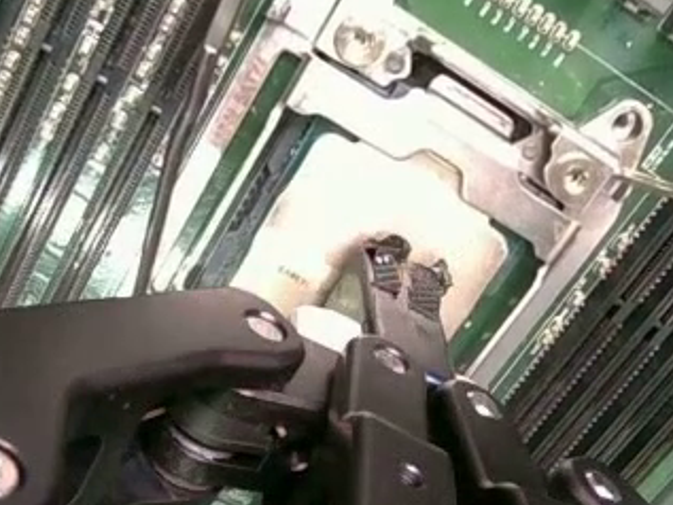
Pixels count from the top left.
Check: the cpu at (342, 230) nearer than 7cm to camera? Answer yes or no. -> No
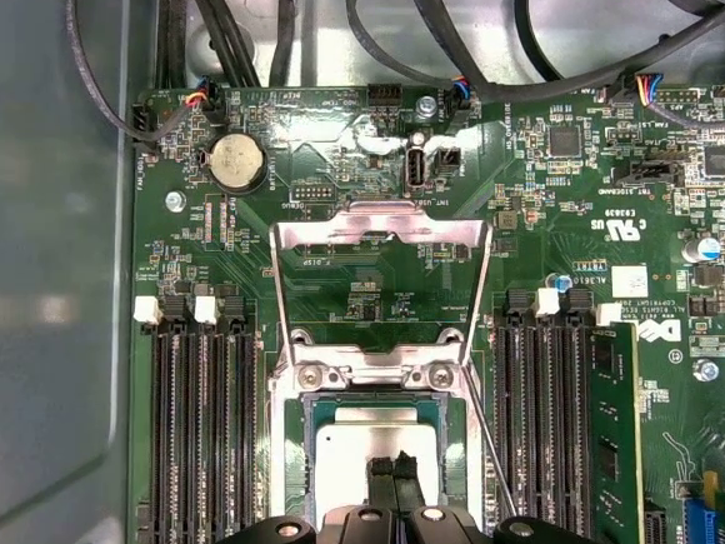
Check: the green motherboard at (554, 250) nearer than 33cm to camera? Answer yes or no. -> Yes
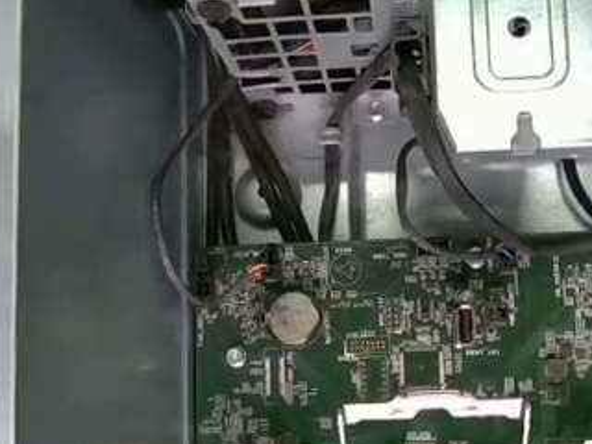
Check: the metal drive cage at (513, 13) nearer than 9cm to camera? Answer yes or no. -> No
